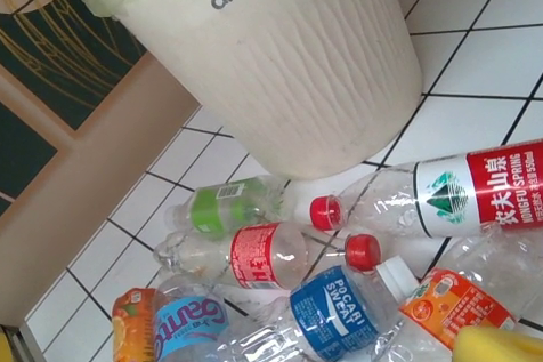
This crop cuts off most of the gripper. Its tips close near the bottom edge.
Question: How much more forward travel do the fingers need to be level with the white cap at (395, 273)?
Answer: Roughly 0.197 metres.

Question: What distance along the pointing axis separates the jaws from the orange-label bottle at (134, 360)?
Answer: Approximately 0.230 metres.

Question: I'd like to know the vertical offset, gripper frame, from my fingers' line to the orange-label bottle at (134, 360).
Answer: The orange-label bottle at (134, 360) is 0.253 metres down.

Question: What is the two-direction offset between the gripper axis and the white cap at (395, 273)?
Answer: You'd move 0.124 metres right and 0.129 metres down.

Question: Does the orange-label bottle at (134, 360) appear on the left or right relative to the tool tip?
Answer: left

